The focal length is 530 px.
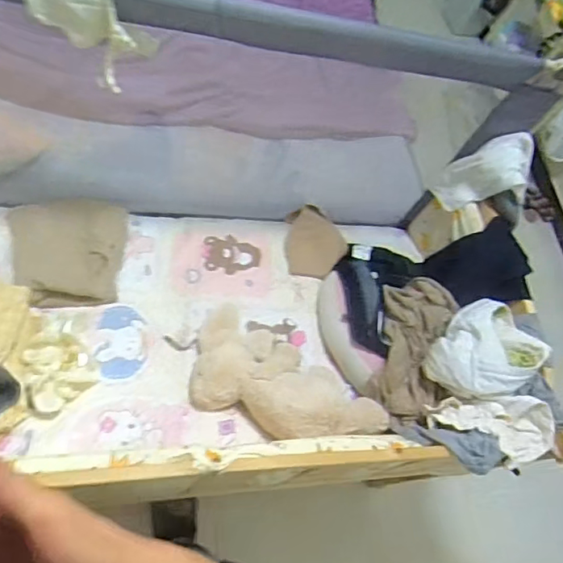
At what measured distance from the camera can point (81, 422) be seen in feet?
3.05

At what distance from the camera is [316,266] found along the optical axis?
1195 mm

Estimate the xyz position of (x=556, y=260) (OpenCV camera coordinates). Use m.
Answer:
(1.157, -0.087, 2.219)

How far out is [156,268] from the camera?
110.1 cm

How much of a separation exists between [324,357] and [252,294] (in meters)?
0.21

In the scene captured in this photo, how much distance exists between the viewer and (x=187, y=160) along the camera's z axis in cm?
109.3

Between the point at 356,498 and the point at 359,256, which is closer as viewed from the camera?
the point at 359,256

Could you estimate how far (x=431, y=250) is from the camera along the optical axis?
1250mm

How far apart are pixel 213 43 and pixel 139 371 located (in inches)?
35.15

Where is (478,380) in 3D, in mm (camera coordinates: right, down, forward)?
(352, 176, 939)

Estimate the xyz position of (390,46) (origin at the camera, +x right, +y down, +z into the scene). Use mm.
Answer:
(221, -476, 1067)

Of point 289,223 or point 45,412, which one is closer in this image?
point 45,412

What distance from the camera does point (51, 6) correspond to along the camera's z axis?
70.5cm

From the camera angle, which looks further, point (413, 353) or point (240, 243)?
point (240, 243)

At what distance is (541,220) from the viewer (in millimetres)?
2282

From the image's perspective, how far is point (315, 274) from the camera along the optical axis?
119.2cm

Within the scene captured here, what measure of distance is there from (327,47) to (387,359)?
65.1 cm

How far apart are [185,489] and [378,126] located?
1.09m

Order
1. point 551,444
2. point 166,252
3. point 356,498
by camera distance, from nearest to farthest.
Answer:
point 551,444
point 166,252
point 356,498

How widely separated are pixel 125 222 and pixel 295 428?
546 mm

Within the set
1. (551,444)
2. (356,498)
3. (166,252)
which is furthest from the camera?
(356,498)

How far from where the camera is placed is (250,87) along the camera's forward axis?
1454mm

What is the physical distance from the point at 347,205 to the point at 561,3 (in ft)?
3.64
